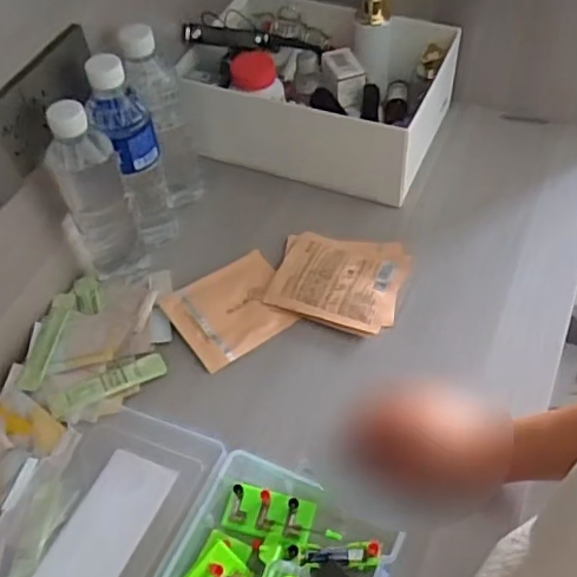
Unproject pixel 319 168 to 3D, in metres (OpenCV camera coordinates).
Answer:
(0.036, -0.141, 0.782)

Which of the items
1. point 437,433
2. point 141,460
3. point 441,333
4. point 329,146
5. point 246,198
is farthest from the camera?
point 246,198

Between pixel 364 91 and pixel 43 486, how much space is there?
533mm

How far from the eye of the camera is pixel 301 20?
0.846 meters

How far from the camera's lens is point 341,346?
2.221 ft

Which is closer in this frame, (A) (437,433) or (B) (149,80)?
(A) (437,433)

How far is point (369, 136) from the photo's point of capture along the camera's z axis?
717 millimetres

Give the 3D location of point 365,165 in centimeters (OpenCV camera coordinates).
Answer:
(8.7, -13.8, 75.3)

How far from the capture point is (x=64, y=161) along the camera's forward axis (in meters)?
0.599

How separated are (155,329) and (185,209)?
18.7 cm

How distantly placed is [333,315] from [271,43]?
363 millimetres

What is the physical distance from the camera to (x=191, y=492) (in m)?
0.566

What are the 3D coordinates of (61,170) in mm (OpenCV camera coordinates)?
(-202, -105, 602)

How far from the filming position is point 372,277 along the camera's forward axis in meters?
0.705

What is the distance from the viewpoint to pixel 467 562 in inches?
21.51

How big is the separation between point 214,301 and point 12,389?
0.701ft

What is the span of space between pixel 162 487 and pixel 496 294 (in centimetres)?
38.9

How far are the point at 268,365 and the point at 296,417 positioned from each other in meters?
0.060

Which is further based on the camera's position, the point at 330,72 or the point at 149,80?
the point at 330,72

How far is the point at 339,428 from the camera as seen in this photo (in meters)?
0.668

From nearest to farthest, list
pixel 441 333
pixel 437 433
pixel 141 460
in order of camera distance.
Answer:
1. pixel 437 433
2. pixel 141 460
3. pixel 441 333

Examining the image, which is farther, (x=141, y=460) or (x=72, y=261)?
(x=72, y=261)

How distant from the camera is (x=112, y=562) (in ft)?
1.773
